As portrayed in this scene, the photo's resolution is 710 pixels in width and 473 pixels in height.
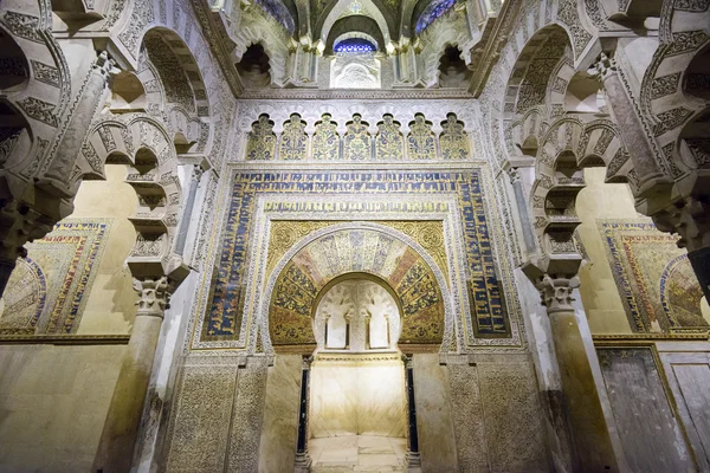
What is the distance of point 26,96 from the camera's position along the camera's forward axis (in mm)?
2361

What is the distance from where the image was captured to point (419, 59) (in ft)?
21.1

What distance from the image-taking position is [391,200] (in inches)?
207

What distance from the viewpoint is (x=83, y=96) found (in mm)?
2734

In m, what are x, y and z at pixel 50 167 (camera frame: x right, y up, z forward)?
(-2.16, 0.49, 2.43)

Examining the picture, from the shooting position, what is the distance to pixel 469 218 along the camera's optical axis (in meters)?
5.13

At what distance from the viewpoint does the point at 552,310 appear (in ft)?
13.6

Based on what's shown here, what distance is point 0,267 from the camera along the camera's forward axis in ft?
7.46

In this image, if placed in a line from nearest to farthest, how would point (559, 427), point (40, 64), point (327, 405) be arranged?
point (40, 64)
point (559, 427)
point (327, 405)

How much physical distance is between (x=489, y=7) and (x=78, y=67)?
5.10 m

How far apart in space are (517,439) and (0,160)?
5.28 m

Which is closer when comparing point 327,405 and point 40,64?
point 40,64

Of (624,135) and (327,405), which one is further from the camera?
(327,405)

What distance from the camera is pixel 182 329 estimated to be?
4.34 m

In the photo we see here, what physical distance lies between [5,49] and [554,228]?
212 inches

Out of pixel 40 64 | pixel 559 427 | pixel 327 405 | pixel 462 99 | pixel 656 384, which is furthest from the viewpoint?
pixel 327 405

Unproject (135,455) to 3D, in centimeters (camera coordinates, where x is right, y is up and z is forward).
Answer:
(-230, -230, 359)

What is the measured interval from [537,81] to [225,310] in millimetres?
5364

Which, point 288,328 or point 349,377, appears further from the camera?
point 349,377

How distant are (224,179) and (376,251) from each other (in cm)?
268

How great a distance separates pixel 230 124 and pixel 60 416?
4612 millimetres

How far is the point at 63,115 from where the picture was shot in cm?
257

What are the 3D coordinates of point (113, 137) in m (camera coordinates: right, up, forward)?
(-2.49, 1.02, 3.53)
